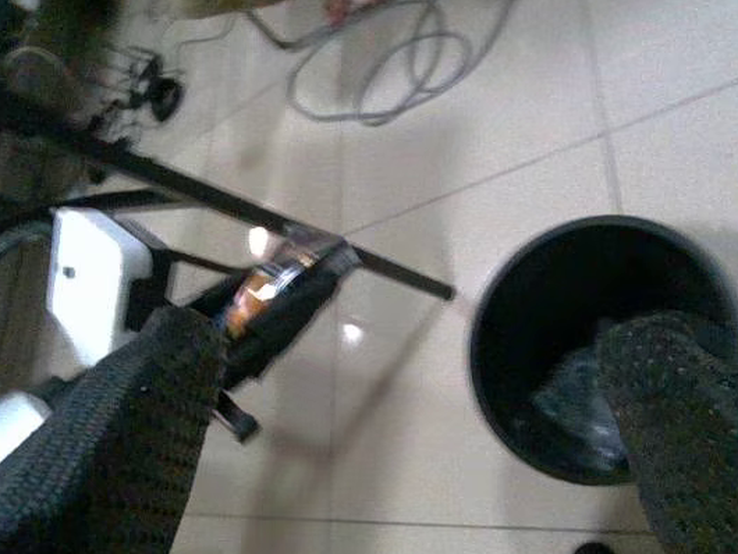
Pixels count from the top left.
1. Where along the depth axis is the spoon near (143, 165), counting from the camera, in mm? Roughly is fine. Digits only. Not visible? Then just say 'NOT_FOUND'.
NOT_FOUND
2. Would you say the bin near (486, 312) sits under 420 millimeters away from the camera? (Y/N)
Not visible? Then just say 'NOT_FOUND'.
N
